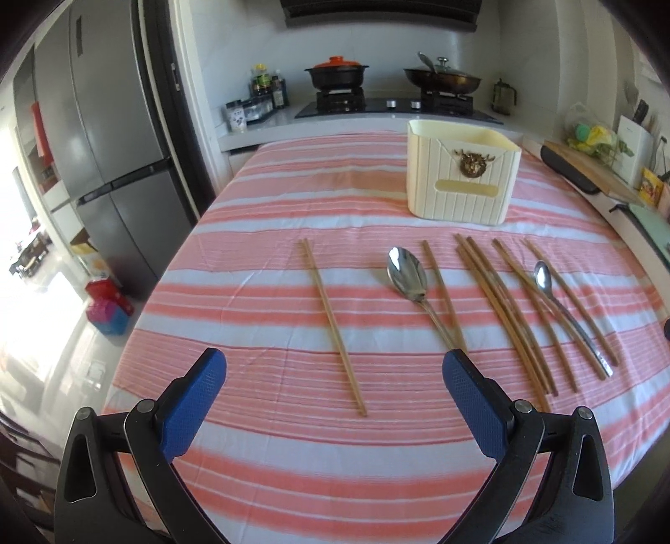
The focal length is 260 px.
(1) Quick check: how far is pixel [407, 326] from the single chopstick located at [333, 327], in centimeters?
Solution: About 7.1 centimeters.
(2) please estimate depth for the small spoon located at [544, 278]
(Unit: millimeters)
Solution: It's roughly 240 millimeters from the lens.
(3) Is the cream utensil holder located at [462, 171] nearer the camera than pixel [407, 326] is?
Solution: no
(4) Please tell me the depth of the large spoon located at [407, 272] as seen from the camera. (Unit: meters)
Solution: Close to 0.267 meters.
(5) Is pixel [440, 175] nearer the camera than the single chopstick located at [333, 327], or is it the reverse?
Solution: Going with the single chopstick located at [333, 327].
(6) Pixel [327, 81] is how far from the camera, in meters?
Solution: About 0.764 meters.
